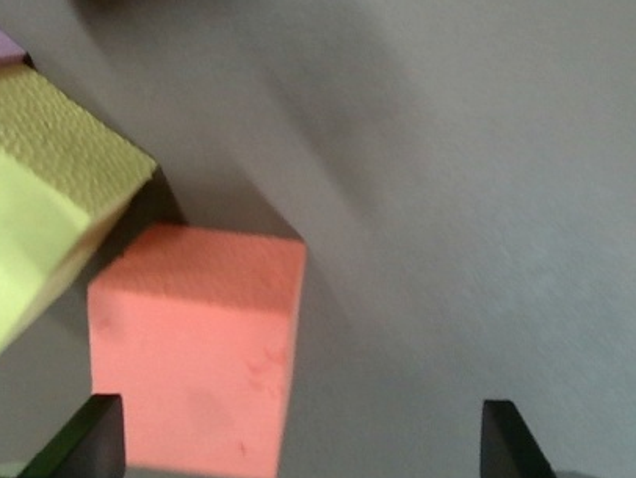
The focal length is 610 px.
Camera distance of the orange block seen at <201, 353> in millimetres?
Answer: 186 millimeters.
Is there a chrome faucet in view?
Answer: No, there is no chrome faucet in view.
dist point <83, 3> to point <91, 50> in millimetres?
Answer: 16 millimeters.
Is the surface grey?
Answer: Yes, it's grey.
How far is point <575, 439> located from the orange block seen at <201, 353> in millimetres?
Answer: 170 millimeters.
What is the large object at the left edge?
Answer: A yellow-green block
